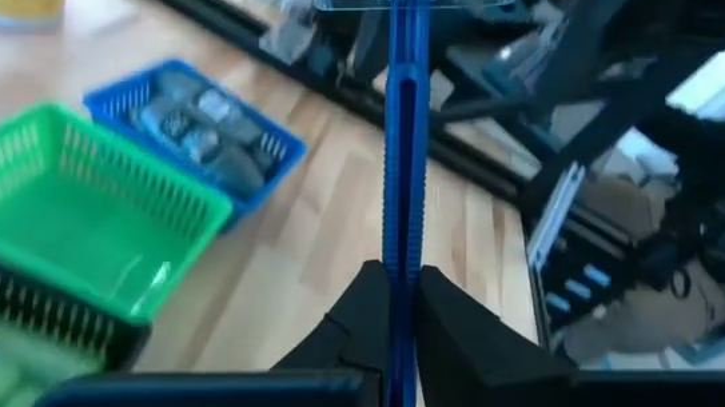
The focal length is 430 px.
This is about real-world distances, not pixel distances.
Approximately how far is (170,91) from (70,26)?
0.753ft

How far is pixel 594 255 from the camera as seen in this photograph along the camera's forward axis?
26.14 inches

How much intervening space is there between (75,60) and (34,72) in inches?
1.80

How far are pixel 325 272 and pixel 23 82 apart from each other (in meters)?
0.340

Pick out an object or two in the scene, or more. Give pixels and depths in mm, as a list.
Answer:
- blue T-shaped stick (398, 163): 97 mm

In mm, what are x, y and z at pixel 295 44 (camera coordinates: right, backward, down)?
(-92, -591, -217)

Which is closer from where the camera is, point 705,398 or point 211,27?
point 705,398

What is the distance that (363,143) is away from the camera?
58.6 cm

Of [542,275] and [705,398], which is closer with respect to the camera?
[705,398]

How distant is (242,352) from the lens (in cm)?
31.4

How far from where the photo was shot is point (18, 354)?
205 millimetres

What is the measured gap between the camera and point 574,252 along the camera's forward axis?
0.665 m

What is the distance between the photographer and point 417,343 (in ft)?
0.303

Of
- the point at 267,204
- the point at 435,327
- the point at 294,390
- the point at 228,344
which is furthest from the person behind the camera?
the point at 267,204

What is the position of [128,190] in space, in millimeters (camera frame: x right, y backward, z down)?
(-186, -341, -11)

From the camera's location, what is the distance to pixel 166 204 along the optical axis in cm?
34.2

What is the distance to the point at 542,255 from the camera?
1.850ft

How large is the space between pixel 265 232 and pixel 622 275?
572mm
